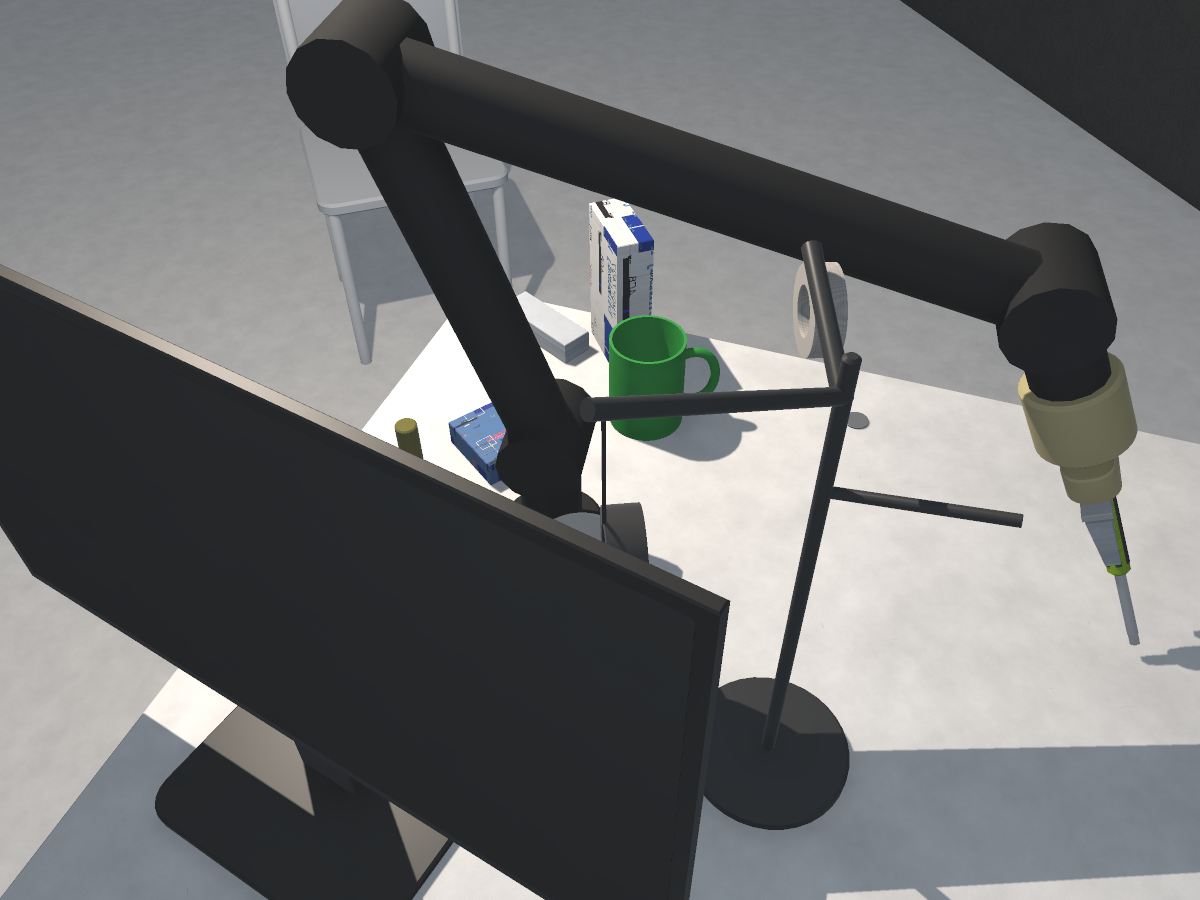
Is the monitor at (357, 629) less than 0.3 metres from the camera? No
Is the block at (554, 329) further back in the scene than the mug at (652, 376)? Yes
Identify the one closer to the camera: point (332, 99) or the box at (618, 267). Point (332, 99)
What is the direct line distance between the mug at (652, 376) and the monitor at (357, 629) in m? 0.523 metres
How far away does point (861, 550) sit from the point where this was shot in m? 0.949 metres
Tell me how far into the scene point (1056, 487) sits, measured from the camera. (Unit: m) 1.004 metres
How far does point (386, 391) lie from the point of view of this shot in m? 2.476 metres
